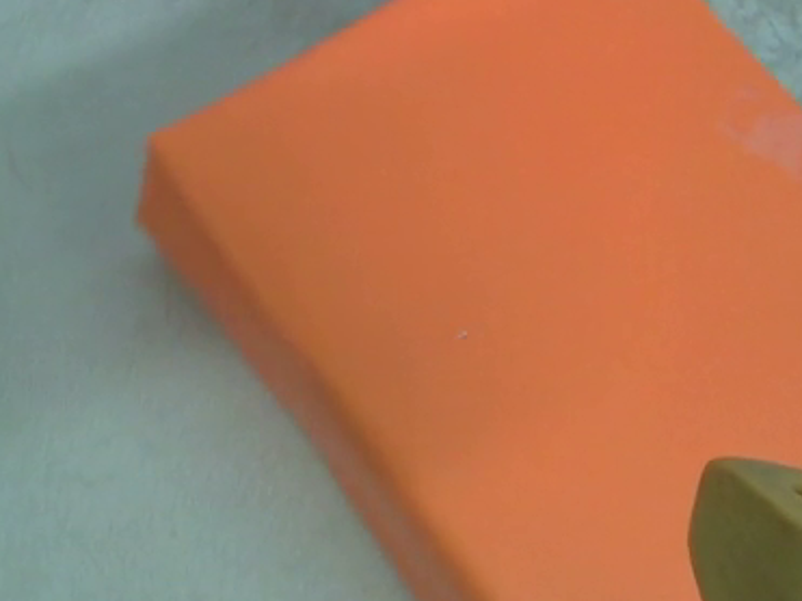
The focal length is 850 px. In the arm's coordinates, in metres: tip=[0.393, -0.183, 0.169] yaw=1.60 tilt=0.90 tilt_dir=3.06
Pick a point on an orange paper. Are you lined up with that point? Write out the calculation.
Orange paper: at (537, 254)
Spot straight below the gripper: (246, 552)
Offset right in the image ≈ 0.059 m
Offset up in the image ≈ 0.062 m
Image right, in the arm's axes = (cos(yaw), sin(yaw)) = (cos(1.60), sin(1.60)) = (-0.029, 1.000)
Image up, in the arm's axes = (-sin(yaw), cos(yaw)) = (-1.000, -0.029)
Move = offset right × image right + offset up × image up = 0.059 × (-0.029, 1.000) + 0.062 × (-1.000, -0.029) = (-0.064, 0.057) m
New position = tip + move = (0.393, -0.183) + (-0.064, 0.057) = (0.329, -0.126) m
Length of the move = √((-0.064)² + 0.057²) = 0.086 m
Lined up (within 0.02 m)? 0.086 ≥ 0.02, so no
